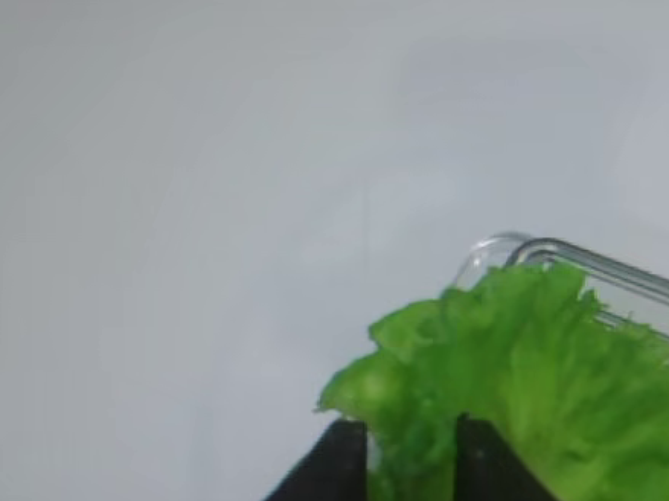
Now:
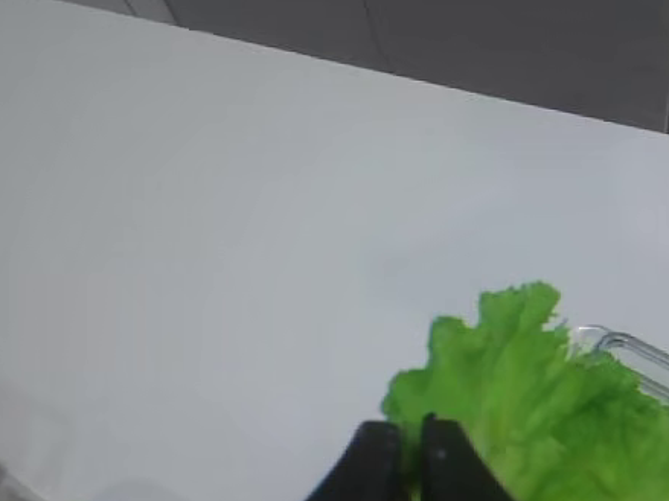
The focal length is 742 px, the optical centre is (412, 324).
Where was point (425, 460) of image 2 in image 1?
on the gripper
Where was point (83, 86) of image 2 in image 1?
out of view
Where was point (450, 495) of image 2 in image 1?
on the gripper
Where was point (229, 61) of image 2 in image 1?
out of view
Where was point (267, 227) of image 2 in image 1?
[85, 167]
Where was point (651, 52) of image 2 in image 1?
out of view
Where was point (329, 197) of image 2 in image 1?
[167, 117]
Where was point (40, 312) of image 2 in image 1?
out of view
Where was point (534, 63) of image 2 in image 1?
out of view
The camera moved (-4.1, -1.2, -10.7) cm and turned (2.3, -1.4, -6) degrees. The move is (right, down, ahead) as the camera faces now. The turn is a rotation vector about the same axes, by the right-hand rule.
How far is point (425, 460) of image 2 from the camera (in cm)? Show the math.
In image 1: it moves with the camera, so can't triangulate
Depth ≈ 10.2 cm
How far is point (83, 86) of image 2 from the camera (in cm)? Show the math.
In image 1: out of view, so can't triangulate
Depth ≈ 54.4 cm
